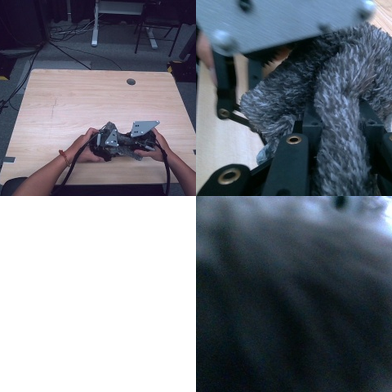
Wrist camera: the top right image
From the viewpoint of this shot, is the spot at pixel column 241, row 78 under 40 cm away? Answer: yep
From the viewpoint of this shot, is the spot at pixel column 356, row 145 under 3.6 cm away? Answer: nope
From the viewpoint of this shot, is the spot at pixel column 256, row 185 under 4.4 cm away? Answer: nope
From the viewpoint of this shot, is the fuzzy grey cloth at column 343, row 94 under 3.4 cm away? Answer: nope
